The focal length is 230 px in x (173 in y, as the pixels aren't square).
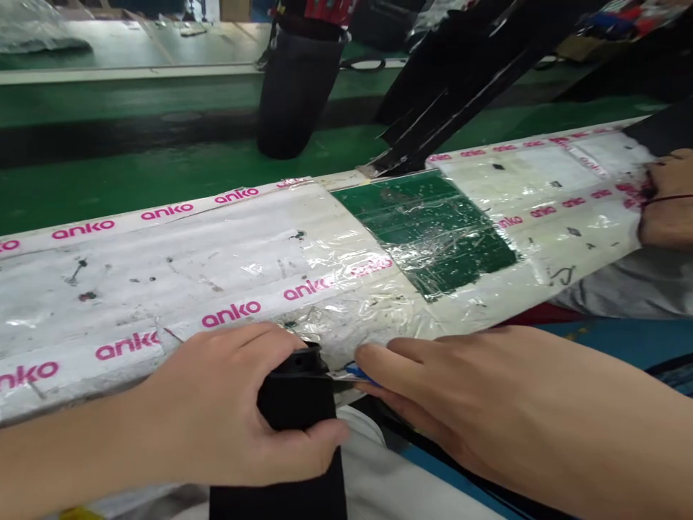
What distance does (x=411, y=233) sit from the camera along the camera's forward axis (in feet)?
1.28

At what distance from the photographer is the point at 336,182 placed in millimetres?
373

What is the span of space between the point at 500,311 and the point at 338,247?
0.23 m

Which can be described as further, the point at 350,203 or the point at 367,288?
the point at 350,203

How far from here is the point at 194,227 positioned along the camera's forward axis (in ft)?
0.74

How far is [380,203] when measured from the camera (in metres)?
0.39

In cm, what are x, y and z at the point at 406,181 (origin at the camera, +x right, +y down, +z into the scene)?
(9.0, -17.2, 43.8)

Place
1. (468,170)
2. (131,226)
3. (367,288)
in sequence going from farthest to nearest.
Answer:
(468,170) > (367,288) > (131,226)

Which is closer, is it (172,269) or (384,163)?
(172,269)

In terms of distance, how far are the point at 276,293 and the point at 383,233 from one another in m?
0.20

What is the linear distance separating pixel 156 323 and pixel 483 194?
55.8 centimetres

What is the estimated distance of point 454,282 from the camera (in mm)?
381

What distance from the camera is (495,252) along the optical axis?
1.462 feet

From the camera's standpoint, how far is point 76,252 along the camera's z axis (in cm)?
15.2

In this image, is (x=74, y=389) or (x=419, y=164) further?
(x=419, y=164)

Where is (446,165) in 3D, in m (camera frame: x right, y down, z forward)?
(0.165, -0.225, 0.502)

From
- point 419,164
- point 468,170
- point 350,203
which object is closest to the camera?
point 350,203

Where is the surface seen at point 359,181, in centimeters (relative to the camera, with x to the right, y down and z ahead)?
(1.7, -16.7, 39.5)

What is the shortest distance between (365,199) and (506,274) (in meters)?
0.24

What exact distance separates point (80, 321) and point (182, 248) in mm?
135

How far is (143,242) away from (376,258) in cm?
29.0

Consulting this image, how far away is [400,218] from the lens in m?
0.39

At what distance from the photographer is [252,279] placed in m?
0.24
